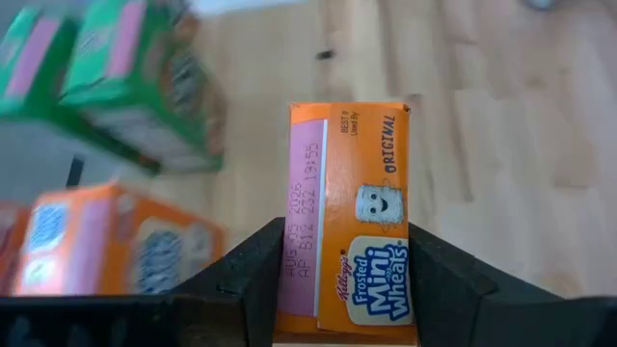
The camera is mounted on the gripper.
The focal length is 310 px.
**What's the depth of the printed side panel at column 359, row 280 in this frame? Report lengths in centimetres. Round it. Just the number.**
8

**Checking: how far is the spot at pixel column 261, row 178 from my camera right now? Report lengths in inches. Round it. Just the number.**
10

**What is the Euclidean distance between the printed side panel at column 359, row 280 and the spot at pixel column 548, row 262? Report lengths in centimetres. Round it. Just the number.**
36

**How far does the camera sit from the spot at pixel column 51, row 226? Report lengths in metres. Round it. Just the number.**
0.14

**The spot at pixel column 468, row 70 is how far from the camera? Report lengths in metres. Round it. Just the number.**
0.42

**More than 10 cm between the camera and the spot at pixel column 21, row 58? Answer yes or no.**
yes

